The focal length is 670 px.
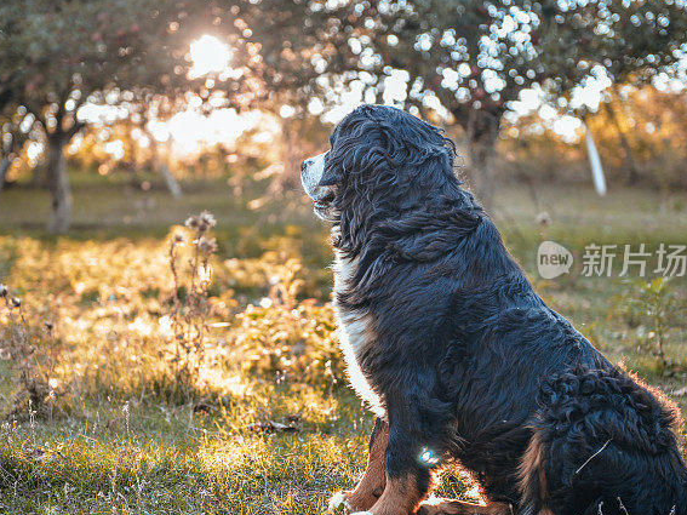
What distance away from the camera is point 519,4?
29.7ft

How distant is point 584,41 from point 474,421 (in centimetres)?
765

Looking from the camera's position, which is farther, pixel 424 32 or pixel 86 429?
pixel 424 32

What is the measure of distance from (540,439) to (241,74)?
8.77m

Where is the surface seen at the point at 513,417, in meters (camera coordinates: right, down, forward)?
(0.70, 0.66, 2.81)

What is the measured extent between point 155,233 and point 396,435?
47.7 ft

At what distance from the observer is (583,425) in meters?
2.66

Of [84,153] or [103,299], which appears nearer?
[103,299]

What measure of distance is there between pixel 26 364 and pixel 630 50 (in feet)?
28.6

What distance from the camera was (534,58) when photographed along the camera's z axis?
8563 millimetres

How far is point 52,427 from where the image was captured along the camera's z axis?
401cm

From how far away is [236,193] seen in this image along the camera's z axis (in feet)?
41.5

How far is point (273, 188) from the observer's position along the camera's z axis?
1042cm

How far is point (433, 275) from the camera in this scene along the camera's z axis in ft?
9.68

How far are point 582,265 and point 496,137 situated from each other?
238 centimetres

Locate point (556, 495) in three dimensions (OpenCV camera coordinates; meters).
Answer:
(0.84, 0.94, 2.70)

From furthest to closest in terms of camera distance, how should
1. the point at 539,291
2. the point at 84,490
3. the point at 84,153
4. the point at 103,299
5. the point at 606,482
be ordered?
the point at 84,153 → the point at 539,291 → the point at 103,299 → the point at 84,490 → the point at 606,482

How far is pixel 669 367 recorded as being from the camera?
17.8 ft

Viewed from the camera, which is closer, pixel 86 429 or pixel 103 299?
pixel 86 429

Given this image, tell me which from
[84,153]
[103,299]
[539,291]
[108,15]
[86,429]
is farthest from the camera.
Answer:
[84,153]

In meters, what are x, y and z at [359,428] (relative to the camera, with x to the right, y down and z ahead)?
(0.10, 1.07, 4.24)

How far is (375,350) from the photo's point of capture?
2.94 meters

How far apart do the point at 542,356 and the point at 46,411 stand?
9.91 feet
